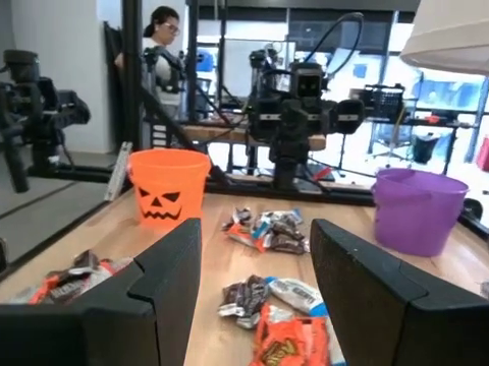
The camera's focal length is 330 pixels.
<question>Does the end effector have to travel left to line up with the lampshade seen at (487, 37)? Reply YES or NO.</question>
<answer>NO</answer>
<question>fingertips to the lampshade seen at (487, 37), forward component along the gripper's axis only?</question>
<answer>around 0.119 metres</answer>
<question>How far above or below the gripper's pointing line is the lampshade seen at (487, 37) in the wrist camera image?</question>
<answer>0.068 metres up</answer>
